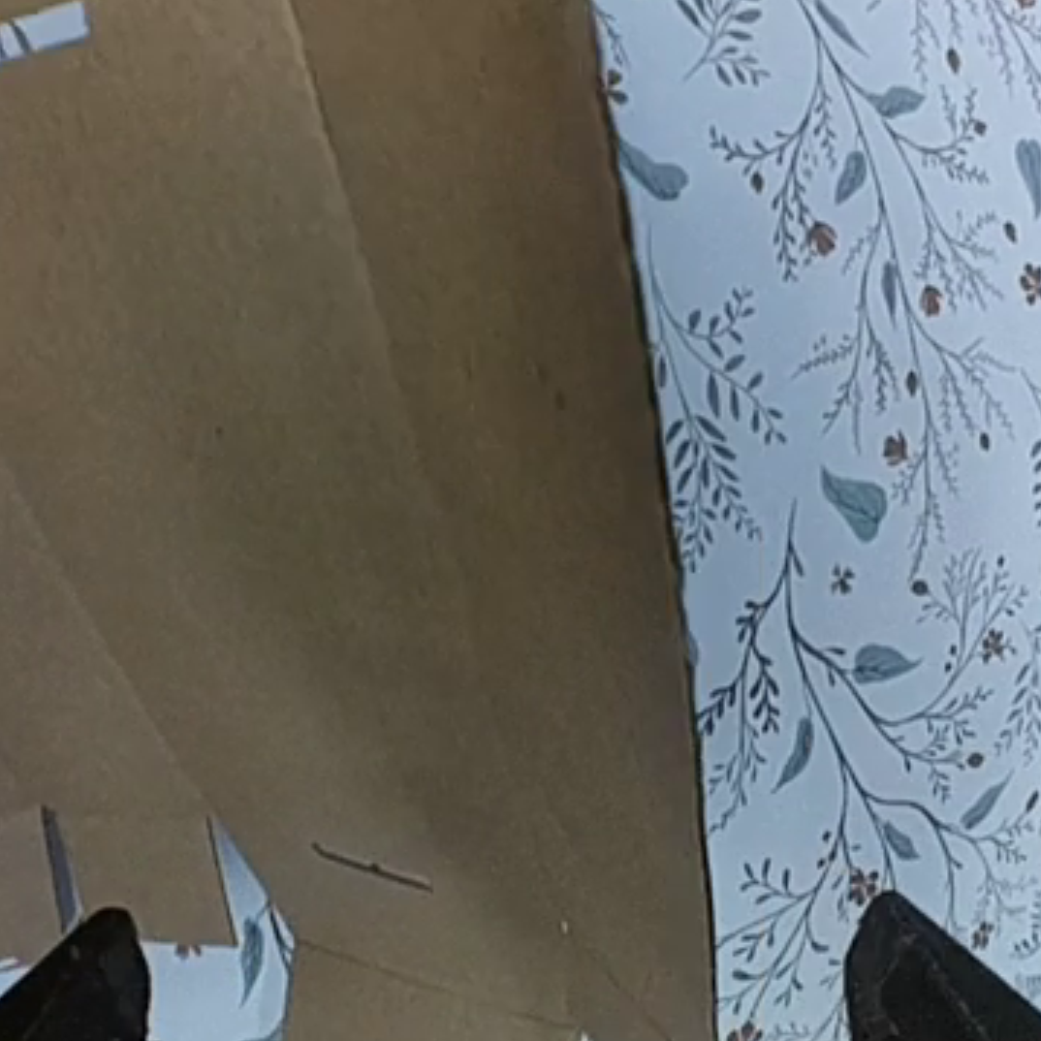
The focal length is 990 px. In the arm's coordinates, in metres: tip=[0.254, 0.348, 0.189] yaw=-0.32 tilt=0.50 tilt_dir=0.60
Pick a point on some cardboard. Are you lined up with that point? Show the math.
Cardboard: pixel (141, 391)
Where the gripper would land: (347, 734)
Offset right in the image: about -0.032 m
Offset up in the image: about 0.060 m
Image right, in the arm's axes = (cos(yaw), sin(yaw)) = (cos(-0.32), sin(-0.32)) = (0.949, -0.315)
Image up, in the arm's axes = (-sin(yaw), cos(yaw)) = (0.315, 0.949)
Move = offset right * image right + offset up * image up = -0.032 * (0.949, -0.315) + 0.060 * (0.315, 0.949) = (-0.011, 0.067) m
Target = tip + move = (0.254, 0.348) + (-0.011, 0.067) = (0.243, 0.415) m
Distance to move = sqrt((-0.011)^2 + 0.067^2) = 0.068 m
Lined up (within 0.02 m)? 0.068 >= 0.02, so no
